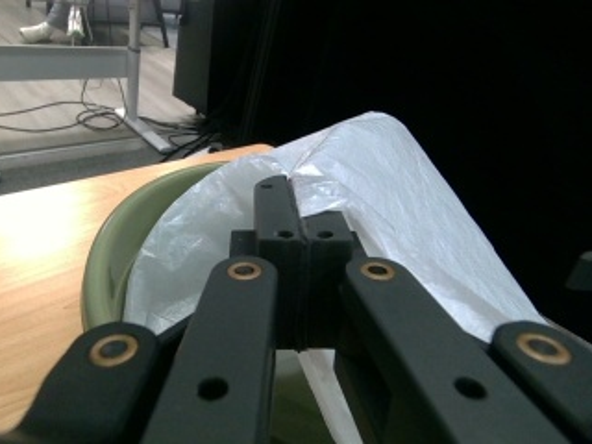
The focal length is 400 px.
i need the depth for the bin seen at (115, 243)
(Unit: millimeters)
176 millimeters
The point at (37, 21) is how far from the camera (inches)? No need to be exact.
123 inches
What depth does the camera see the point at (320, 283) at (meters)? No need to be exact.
0.09 meters
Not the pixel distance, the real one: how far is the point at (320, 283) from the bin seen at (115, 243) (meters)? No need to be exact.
0.13 meters
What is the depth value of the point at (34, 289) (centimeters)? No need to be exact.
37 centimeters
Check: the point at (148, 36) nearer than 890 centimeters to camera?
yes
